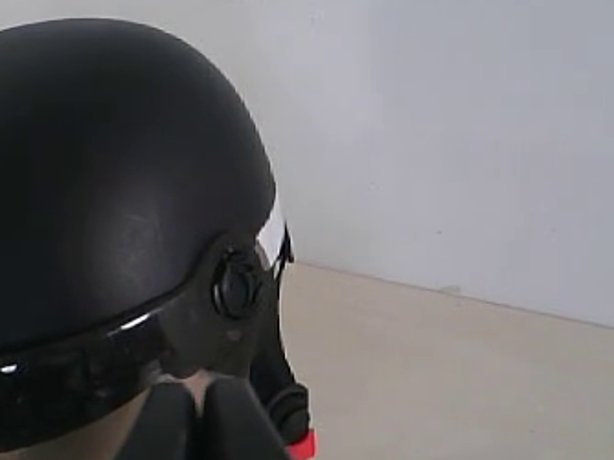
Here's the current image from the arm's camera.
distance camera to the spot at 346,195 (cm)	89
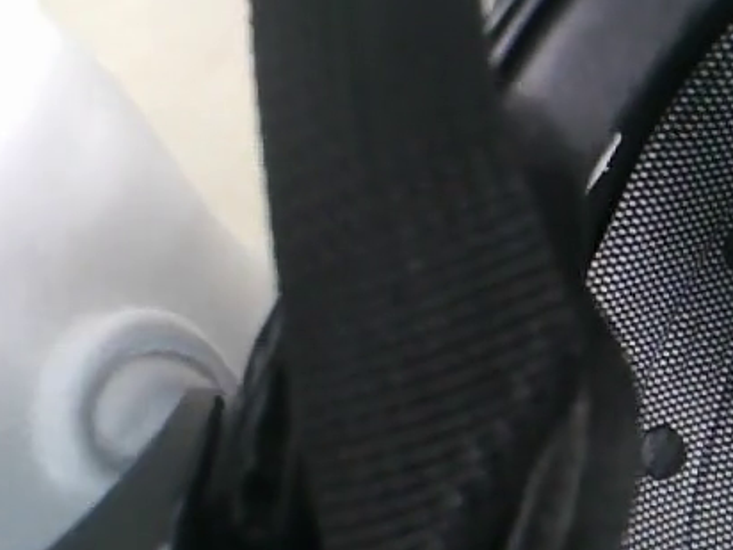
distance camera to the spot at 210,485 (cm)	9
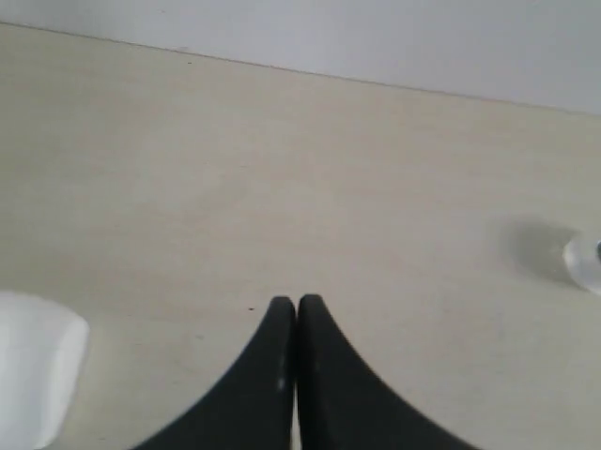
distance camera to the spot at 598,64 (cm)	51
